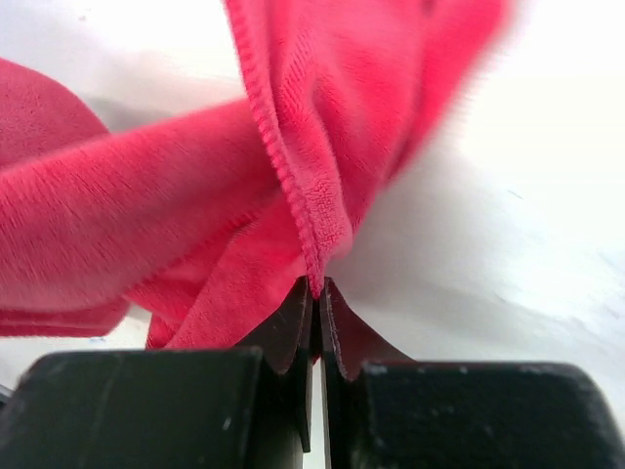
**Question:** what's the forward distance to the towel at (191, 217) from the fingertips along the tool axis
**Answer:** 2.9 cm

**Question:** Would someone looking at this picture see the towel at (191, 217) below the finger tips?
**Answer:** no

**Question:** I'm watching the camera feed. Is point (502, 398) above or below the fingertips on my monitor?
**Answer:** below

